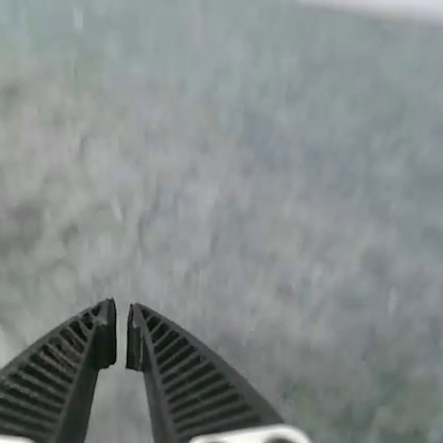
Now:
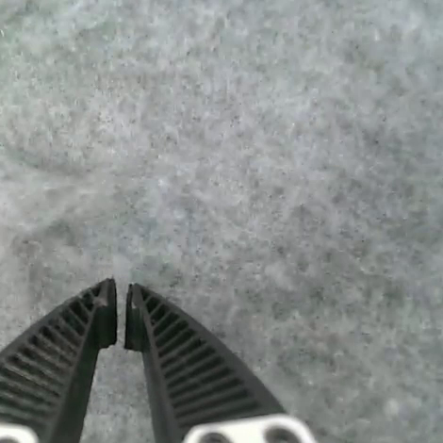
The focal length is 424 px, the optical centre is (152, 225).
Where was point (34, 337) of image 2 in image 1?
on the gripper
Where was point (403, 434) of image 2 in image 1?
out of view
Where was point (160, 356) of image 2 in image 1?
on the gripper
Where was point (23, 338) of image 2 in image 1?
on the gripper
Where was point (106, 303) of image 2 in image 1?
on the gripper
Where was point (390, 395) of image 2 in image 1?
out of view
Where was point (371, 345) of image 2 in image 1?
out of view
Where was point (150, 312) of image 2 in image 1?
on the gripper
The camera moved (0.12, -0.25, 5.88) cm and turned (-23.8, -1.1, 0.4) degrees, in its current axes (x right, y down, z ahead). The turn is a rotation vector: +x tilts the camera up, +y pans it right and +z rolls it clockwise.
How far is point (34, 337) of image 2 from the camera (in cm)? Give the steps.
In image 1: it moves with the camera, so can't triangulate
Depth ≈ 10.3 cm
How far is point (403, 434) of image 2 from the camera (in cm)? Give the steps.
In image 1: out of view, so can't triangulate
Depth ≈ 13.2 cm
